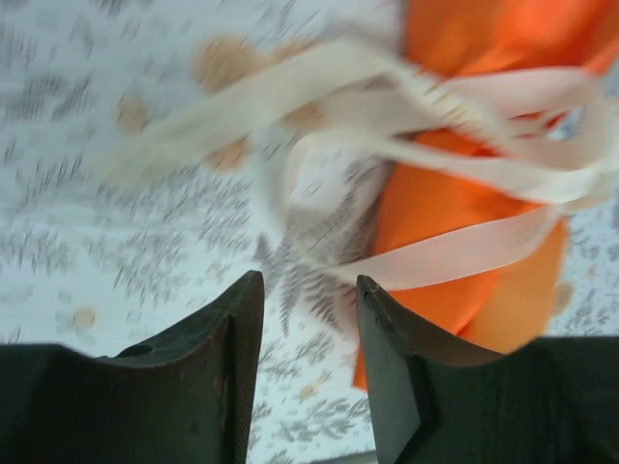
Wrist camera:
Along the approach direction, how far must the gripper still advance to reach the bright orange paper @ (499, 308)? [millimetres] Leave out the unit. 18
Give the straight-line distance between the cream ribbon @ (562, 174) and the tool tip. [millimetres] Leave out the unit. 128
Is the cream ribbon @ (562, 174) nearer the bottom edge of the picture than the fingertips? no
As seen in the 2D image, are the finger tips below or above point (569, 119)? below
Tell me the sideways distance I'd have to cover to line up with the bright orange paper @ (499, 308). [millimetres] right by 102
